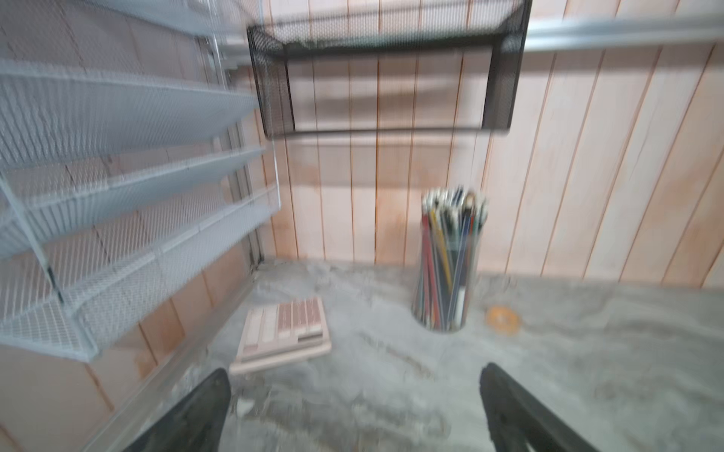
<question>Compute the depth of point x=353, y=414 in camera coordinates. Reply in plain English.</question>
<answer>About 10.7 inches.</answer>
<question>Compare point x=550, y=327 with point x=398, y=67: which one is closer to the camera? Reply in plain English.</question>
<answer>That would be point x=550, y=327.</answer>
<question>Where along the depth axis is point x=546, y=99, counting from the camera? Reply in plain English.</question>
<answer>16.5 inches or so.</answer>
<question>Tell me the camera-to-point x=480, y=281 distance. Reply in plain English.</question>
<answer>It's about 17.6 inches away.</answer>
